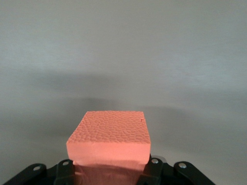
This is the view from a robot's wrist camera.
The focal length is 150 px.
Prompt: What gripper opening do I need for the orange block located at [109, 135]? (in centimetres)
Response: 6.3

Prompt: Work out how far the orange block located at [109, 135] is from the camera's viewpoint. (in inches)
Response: 4.7

